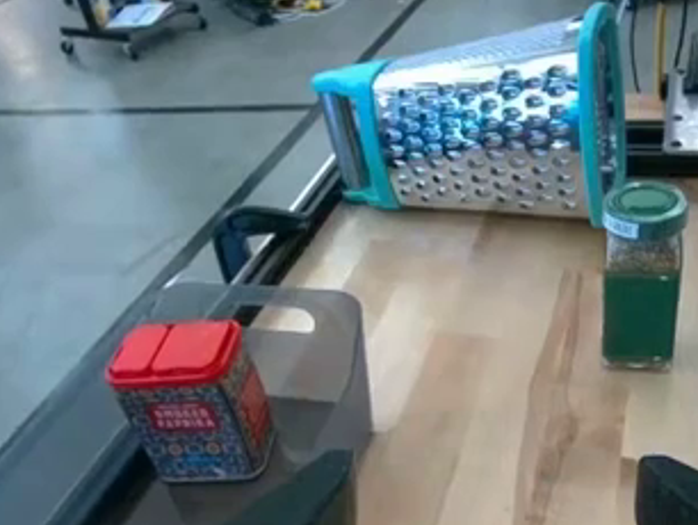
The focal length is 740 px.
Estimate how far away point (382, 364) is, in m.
0.490
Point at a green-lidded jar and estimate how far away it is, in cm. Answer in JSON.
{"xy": [642, 277], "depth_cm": 40.8}
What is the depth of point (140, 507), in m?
0.418
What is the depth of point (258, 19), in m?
4.024
